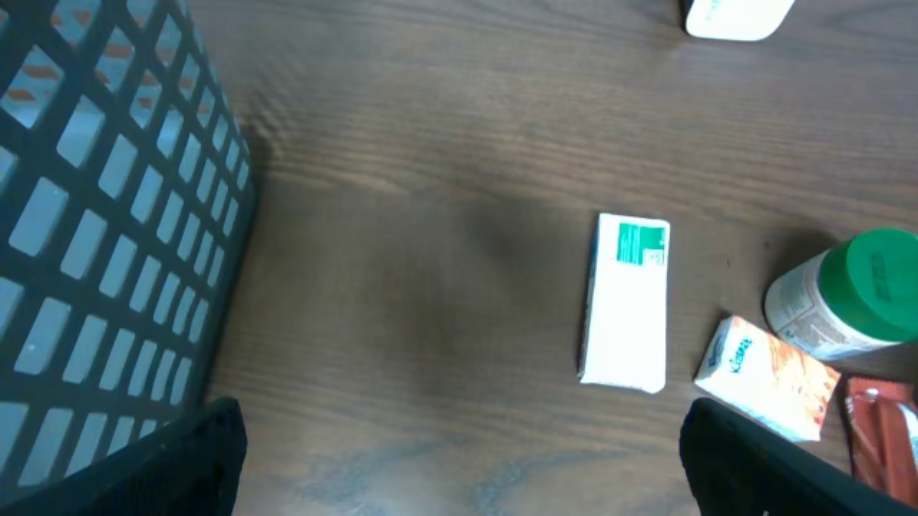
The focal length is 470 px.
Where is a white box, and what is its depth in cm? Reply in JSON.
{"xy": [623, 357], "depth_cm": 30.2}
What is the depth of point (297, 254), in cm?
35.4
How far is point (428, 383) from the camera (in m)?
0.319
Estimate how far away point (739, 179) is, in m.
0.386
